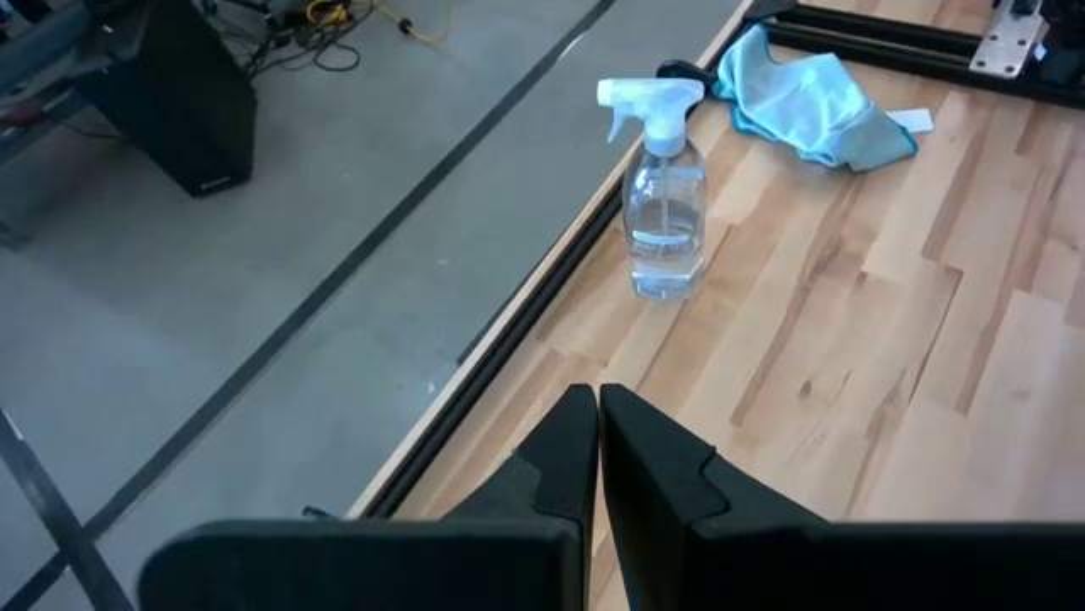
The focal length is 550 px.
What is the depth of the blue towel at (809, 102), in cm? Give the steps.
True size ≈ 26.2 cm
Edges: (720, 63), (915, 150)
Apparent size = sqrt((915 - 720)^2 + (150 - 63)^2) = 214 px
Depth = focal length * true size / apparent size = 550 * 26.2 / 214 = 67.3 cm
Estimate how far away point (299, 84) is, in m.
2.525
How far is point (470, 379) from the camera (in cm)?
58.7
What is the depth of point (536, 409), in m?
0.570
